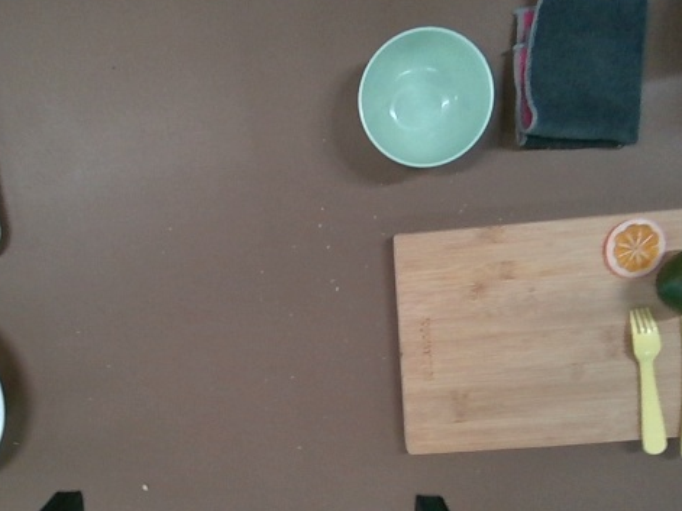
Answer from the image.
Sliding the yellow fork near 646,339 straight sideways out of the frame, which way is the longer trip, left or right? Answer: left
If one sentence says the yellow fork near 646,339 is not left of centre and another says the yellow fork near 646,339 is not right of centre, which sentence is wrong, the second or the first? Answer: the second
